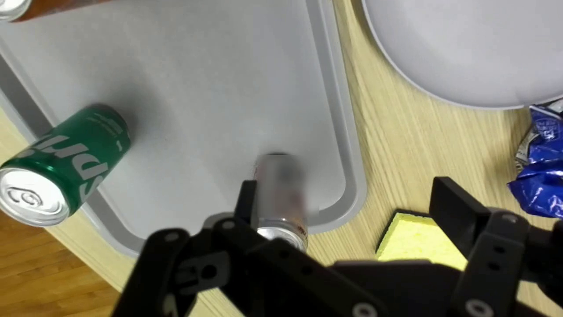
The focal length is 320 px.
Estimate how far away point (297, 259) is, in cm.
8.7
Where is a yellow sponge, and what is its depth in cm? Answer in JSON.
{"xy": [416, 241], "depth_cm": 36.4}
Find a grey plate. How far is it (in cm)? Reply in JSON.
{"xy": [471, 49], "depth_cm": 26.9}
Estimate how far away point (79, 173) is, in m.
0.24
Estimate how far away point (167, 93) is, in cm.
29.6
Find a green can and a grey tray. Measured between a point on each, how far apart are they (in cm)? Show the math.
Green can: pixel (88, 136), depth: about 26.1 cm
Grey tray: pixel (198, 88), depth: about 29.3 cm
Gap across the image: about 9.3 cm
Depth gap = 29.3 - 26.1 = 3.2 cm
Straight-line distance = sqrt(gap across the image^2 + depth gap^2) = sqrt(9.3^2 + 3.2^2) = 9.8 cm
